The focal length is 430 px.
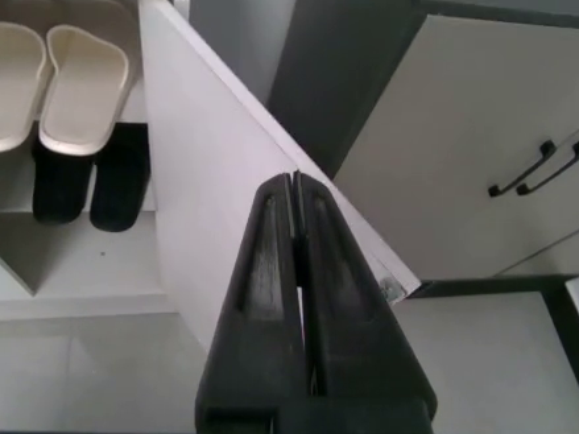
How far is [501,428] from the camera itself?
106.6cm

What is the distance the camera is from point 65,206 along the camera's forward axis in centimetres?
64.9

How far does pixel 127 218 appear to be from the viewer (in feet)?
2.22

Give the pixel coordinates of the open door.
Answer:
[224, 201]

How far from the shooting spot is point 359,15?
0.47 m

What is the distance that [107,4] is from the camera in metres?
0.51

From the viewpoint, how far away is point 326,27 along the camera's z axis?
1.811 feet
